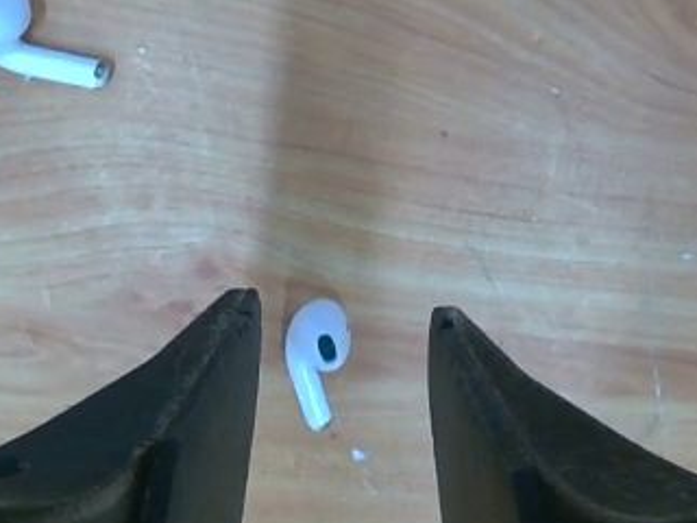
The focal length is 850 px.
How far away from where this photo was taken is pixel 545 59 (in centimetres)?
17.9

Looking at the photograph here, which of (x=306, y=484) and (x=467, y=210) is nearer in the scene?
(x=467, y=210)

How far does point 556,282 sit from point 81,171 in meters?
0.109

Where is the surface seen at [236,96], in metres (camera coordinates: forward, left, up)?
(0.180, 0.024, 0.035)

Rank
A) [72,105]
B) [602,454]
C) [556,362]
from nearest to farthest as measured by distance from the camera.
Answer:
[602,454] < [72,105] < [556,362]

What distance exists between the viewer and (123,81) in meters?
0.178

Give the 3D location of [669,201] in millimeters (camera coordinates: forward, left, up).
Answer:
(189, -71, 13)

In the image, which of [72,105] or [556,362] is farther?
[556,362]

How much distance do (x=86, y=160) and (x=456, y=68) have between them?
0.270 ft

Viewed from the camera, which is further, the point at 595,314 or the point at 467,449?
the point at 595,314

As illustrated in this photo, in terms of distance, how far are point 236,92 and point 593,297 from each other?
0.304ft

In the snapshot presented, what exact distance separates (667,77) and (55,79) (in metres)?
0.129

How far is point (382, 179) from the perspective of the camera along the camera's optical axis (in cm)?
18.6

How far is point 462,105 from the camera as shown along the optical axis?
0.595 ft

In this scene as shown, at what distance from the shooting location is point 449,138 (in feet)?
0.603

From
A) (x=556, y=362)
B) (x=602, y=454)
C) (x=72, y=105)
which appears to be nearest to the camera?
(x=602, y=454)

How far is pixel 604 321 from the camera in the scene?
0.198 m

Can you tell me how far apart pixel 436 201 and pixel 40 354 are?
0.320 ft

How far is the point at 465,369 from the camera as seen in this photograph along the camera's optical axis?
0.109 m

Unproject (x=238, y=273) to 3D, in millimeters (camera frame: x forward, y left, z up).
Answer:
(192, 25, -2)

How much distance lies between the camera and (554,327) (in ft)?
0.650

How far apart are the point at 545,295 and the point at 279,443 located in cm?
7.2

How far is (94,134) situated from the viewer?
7.15 inches
